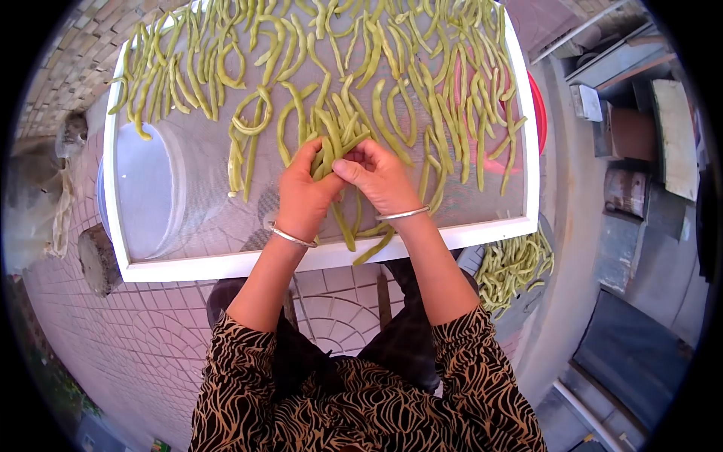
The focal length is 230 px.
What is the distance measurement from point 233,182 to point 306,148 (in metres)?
0.155

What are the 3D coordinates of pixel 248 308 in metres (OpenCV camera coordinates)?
(-0.129, 0.095, 0.232)

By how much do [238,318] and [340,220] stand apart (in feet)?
0.668

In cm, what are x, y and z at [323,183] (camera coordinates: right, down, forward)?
(-4.1, -4.5, 24.9)

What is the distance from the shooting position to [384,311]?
68.4cm

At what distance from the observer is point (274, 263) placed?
0.233 metres

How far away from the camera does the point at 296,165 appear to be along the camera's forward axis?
0.802 ft

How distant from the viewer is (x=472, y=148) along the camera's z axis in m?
0.377

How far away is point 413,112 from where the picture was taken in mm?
349

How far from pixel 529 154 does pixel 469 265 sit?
12.94 inches

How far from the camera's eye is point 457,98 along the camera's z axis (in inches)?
13.61

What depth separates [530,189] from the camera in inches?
15.65

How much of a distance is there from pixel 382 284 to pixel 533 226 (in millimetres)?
518

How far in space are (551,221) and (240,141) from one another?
138.6 cm

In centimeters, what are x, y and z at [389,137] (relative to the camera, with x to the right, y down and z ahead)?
(4.6, -14.0, 35.3)

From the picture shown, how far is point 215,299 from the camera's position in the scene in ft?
0.935

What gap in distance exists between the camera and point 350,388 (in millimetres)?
297
